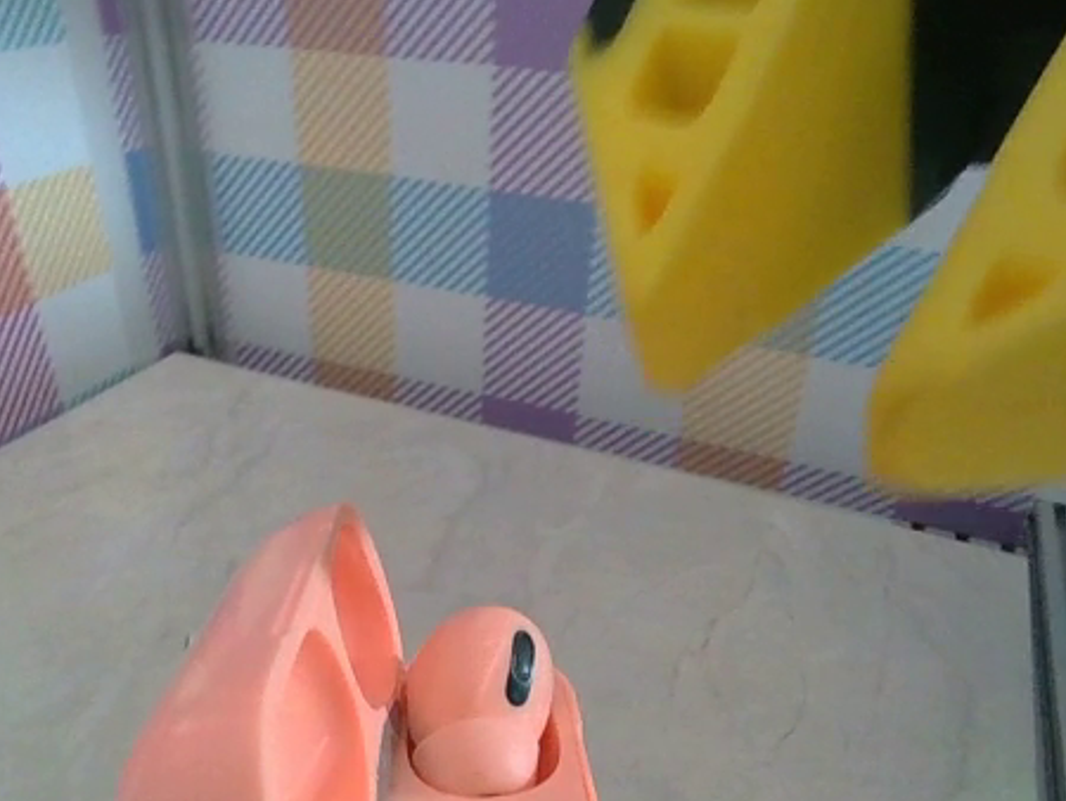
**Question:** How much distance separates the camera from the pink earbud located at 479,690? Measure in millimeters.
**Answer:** approx. 89 mm

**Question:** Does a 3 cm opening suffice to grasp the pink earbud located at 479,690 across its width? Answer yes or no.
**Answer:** yes

